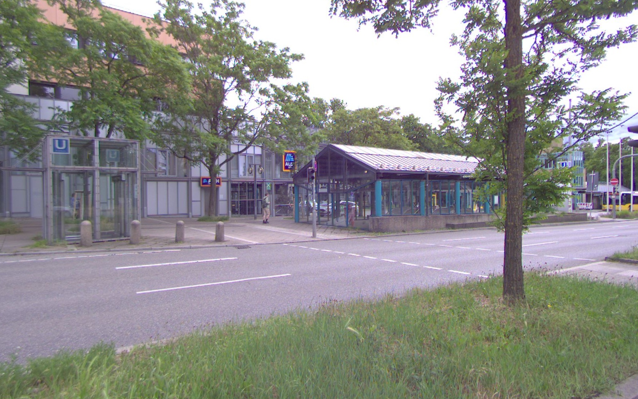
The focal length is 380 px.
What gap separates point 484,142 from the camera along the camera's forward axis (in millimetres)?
4596

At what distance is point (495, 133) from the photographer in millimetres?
4452

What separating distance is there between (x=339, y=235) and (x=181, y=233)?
6.51 m

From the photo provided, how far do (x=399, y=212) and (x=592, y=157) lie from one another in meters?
79.4

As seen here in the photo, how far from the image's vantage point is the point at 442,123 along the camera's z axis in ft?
15.5

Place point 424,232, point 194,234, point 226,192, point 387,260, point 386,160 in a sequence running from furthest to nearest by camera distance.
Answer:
point 226,192 → point 386,160 → point 424,232 → point 194,234 → point 387,260

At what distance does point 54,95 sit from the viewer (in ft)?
85.3

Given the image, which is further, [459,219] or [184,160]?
[184,160]

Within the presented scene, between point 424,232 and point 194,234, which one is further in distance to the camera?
point 424,232

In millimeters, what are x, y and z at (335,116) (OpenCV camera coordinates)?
(1334, -6487, 30558)

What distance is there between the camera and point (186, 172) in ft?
95.2

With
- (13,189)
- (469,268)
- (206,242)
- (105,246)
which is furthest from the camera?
(13,189)

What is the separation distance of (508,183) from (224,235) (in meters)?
12.4

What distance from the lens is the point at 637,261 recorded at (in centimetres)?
898

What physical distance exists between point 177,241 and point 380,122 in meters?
24.6

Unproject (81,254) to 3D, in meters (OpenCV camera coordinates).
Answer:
(-6.85, 1.51, 10.68)

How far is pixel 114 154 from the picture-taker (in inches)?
611

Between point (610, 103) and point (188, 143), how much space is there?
23.6m

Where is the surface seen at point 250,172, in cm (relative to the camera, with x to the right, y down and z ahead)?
(-604, -222, 3275)

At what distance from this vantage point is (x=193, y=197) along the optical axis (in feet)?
96.3

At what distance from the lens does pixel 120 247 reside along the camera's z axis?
38.9ft

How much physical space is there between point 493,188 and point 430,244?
8221 millimetres
